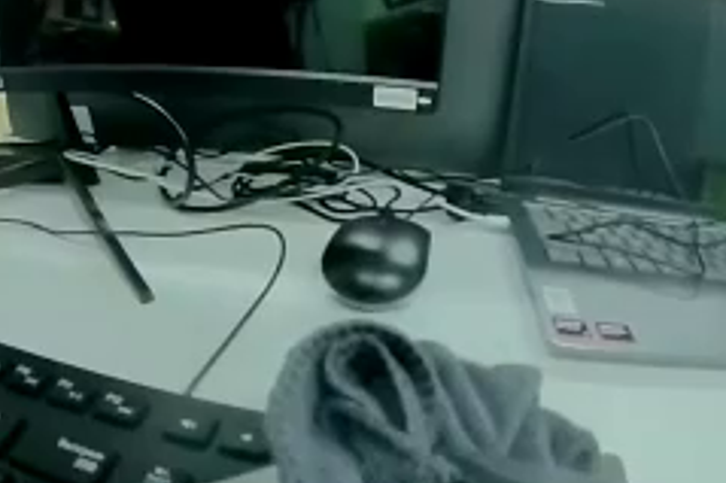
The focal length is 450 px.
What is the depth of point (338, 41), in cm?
21.9
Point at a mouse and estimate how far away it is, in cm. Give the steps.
Position in the image: (375, 256)
Opposite edges: (323, 261), (426, 261)
Size in the image = 426 − 323 = 103 px
Real size ≈ 5.5 cm
Depth = focal length × real size / size in the image = 450 × 5.5 / 103 = 24.0 cm
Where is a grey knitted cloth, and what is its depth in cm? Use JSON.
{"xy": [375, 411], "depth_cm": 9.8}
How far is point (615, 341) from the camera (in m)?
0.206
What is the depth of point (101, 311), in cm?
20.5
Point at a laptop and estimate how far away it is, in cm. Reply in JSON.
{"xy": [657, 110], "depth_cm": 36.1}
